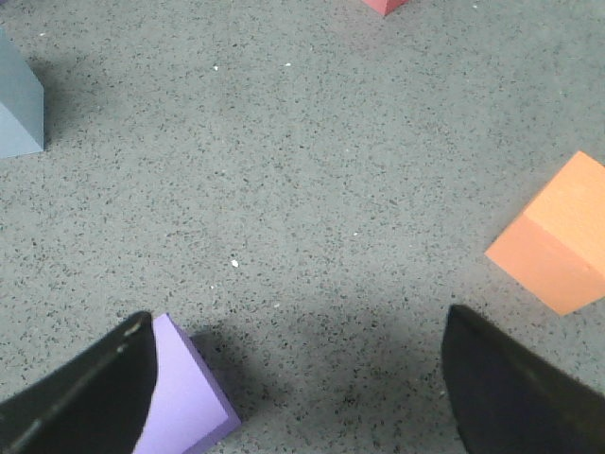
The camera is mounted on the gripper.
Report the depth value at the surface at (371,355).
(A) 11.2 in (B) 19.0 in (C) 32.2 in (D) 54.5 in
A
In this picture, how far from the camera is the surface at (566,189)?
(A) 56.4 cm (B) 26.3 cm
B
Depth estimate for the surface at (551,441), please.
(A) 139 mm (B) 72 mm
B
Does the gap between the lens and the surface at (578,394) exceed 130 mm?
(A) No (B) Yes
A
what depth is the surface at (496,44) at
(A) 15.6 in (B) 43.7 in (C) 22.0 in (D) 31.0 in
A
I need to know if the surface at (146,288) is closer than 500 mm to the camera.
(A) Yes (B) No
A
